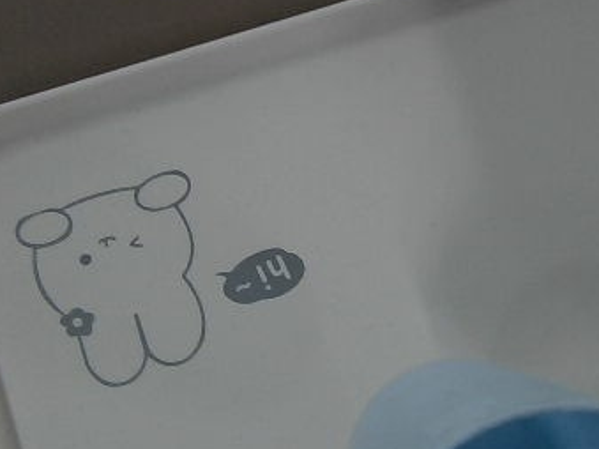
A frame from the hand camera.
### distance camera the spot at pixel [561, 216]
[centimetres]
I'd estimate 29.2cm.

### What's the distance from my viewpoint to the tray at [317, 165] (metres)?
About 0.286m from the camera.

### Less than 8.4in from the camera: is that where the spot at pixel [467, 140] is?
no

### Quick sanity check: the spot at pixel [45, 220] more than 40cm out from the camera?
no

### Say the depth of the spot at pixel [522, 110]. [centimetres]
Close to 29.2cm.

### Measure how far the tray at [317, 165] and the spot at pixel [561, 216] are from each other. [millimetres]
About 89mm, straight-line.

